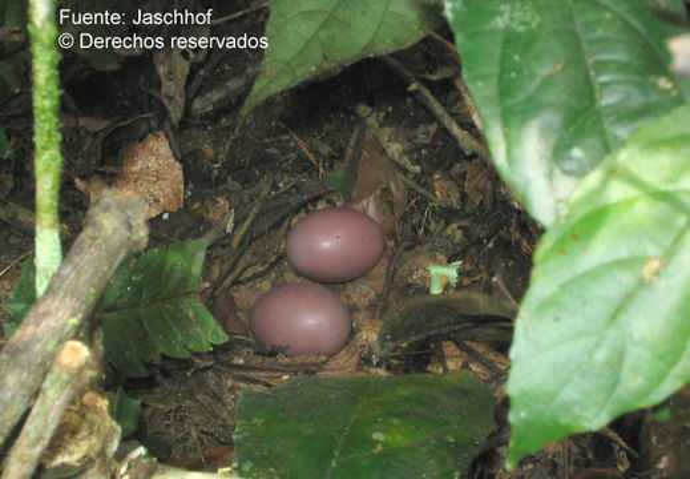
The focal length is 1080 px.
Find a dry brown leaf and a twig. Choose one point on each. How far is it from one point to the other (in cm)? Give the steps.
Dry brown leaf: at (378, 188), depth ~ 50.4 cm
Twig: at (439, 111), depth ~ 48.0 cm
Offset in the image plane ~ 4.2 cm
Depth offset = 50.4 - 48.0 = 2.4 cm
Total distance = sqrt(offset in the image plane**2 + depth offset**2) = sqrt(4.2**2 + 2.4**2) = 4.8 cm
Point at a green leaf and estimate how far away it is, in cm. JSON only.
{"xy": [157, 309], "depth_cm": 40.5}
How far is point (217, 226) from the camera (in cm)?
49.3
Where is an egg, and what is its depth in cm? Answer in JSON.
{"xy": [334, 245], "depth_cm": 47.3}
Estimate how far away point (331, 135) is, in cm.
50.8
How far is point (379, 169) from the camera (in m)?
0.504
